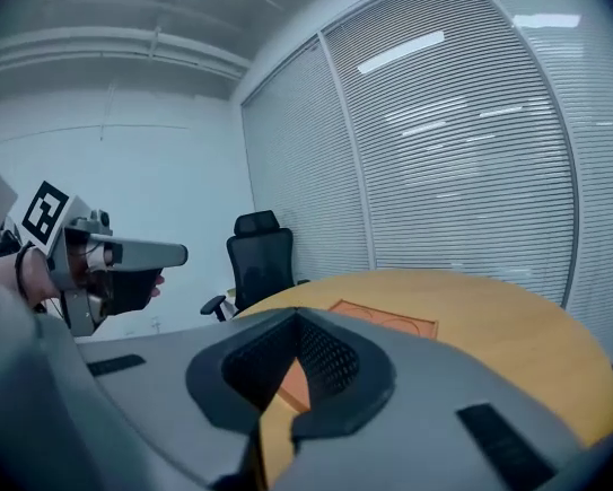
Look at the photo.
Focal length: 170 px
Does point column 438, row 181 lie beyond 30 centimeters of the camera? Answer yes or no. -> Yes.
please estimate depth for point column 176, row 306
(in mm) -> 1344 millimeters.
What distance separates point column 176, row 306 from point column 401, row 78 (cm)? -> 236.5 centimeters.
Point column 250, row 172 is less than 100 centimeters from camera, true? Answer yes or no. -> No.
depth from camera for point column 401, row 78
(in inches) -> 22.5 inches.
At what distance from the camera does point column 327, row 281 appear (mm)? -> 797 millimeters.
